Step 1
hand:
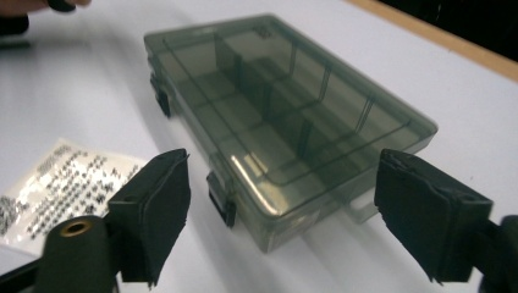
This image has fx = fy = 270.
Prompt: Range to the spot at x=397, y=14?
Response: 455mm.

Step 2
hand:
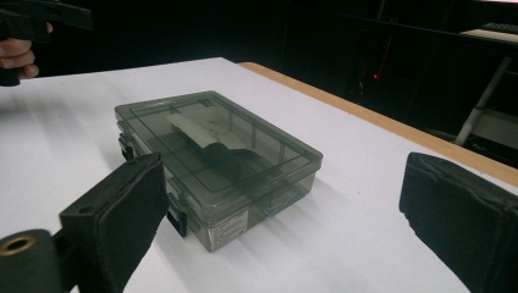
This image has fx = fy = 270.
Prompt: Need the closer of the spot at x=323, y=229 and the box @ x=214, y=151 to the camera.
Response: The spot at x=323, y=229.

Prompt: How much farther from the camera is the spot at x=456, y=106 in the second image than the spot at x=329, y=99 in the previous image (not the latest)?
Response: 1362mm.

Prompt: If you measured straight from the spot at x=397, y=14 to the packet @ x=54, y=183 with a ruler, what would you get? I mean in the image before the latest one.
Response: 532mm.

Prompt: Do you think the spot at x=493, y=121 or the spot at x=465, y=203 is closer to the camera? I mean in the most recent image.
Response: The spot at x=465, y=203.

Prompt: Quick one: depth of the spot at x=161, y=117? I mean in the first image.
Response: 232mm.

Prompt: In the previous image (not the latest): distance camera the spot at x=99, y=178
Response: 183mm.

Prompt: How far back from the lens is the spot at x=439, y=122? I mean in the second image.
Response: 1725mm.

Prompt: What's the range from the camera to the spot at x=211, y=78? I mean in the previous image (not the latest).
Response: 271mm.

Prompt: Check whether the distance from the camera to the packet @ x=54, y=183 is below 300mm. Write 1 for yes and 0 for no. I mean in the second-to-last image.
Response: 1

